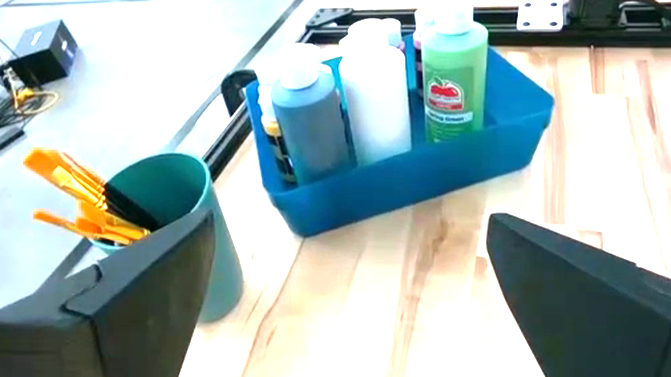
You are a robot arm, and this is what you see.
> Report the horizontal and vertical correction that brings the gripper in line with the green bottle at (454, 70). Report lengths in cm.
9.6 to the right and 0.4 up
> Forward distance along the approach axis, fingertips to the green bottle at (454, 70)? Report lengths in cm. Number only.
23.0
